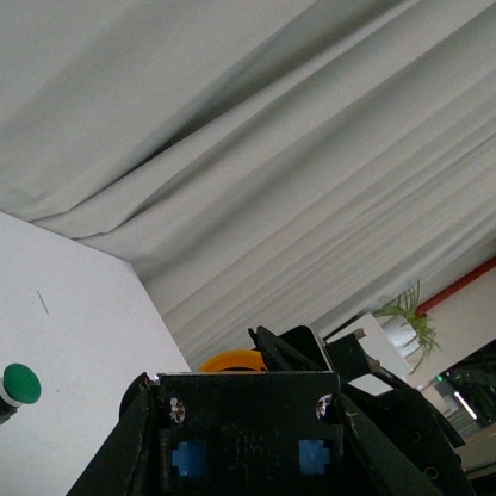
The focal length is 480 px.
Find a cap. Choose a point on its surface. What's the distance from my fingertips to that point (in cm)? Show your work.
Where the fingertips would meet: at (236, 391), depth ≈ 10.2 cm
Cap: at (20, 380), depth ≈ 39.8 cm
Ahead = object depth − fingertip depth = 39.8 − 10.2 = 29.6 cm
Right of the fingertips ≈ -15.5 cm
Down from the fingertips ≈ 5.4 cm
Distance = √(ahead² + right² + down²) = √(29.6² + (-15.5)² + 5.4²) = 33.8 cm
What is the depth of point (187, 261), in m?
1.033
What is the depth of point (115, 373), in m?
0.703
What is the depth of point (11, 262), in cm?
64.1
